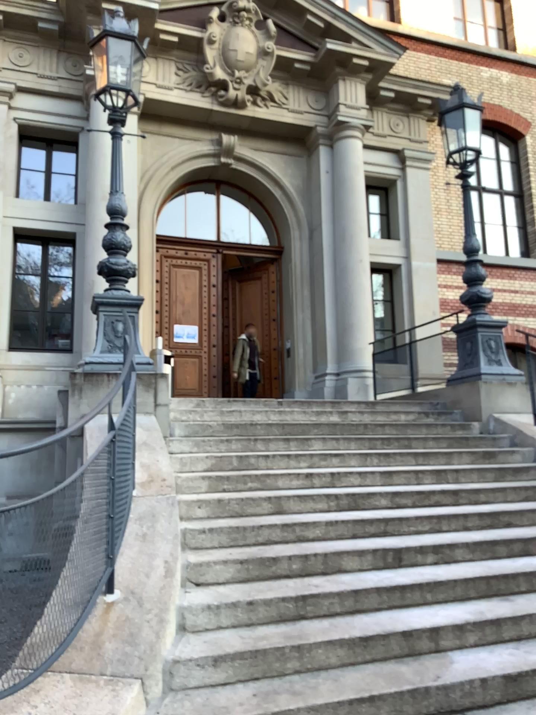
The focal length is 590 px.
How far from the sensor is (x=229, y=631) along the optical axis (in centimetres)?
288

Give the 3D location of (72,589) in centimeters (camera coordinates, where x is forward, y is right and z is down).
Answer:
(246, -81, 100)

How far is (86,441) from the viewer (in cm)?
264

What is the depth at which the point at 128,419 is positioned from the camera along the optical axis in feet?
11.1

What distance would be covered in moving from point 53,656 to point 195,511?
156 centimetres

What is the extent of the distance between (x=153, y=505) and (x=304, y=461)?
1.57m

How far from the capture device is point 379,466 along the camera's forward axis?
497 cm

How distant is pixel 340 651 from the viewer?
2873 mm

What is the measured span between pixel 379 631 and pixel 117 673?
4.35 feet

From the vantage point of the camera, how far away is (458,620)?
312cm

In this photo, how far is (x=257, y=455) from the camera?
4.95 metres

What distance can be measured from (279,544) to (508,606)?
1.33m

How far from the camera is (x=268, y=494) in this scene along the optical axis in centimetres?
427

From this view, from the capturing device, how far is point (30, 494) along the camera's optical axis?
7.56 ft

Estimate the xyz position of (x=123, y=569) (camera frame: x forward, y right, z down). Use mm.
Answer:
(3018, -737, 1125)

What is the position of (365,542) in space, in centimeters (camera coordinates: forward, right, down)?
(381, 64, 124)
